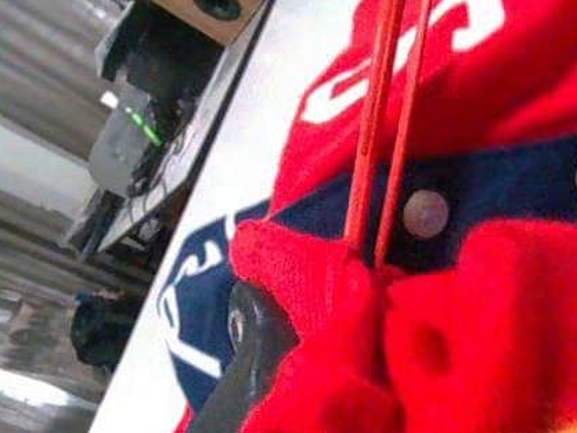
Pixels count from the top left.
Which is the far one, the spot at pixel (324, 114) or the spot at pixel (501, 76)? Tell me briefly. Answer: Probably the spot at pixel (324, 114).
Which is further into the scene, the spot at pixel (541, 127) or the spot at pixel (168, 169)? Tell me briefly. Answer: Probably the spot at pixel (168, 169).
Please compute the straight-line distance between the spot at pixel (324, 114) and the spot at pixel (168, 169). I need it in millimetres. Tell me briefly. Answer: It's about 1060 mm.
Taking depth into account, what's the distance between the spot at pixel (234, 31) and the spot at pixel (501, 76)? I need it in millimetres. Tell me briefly. Answer: roughly 1136 mm
How far off is the spot at pixel (541, 127) from the spot at pixel (205, 201)? I need it in millimetres. Tell me briefly. Answer: About 549 mm.
What's the depth to the spot at pixel (234, 31)? I need it in millimetres. Tell me briefly. Answer: The spot at pixel (234, 31) sits about 1214 mm away.
Of the spot at pixel (205, 201) and the spot at pixel (442, 44), which has the smaller depth? Tell me briefly. Answer: The spot at pixel (442, 44) is closer to the camera.
